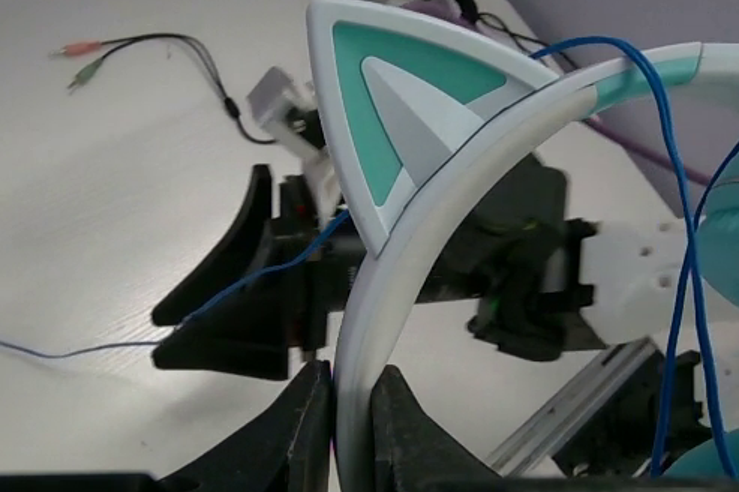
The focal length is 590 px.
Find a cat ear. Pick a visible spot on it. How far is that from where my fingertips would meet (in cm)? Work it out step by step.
Where the fingertips would meet: at (353, 374), depth ≈ 14.9 cm
Cat ear: at (402, 108), depth ≈ 12.1 cm
Forward = object depth − fingertip depth = 12.1 − 14.9 = -2.8 cm
Right of the fingertips ≈ 1.1 cm
Down from the fingertips ≈ -5.8 cm
Total distance = √(forward² + right² + down²) = √((-2.8)² + 1.1² + (-5.8)²) = 6.5 cm
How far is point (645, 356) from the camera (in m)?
0.65
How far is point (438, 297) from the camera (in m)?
0.37
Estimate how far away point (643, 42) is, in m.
0.70
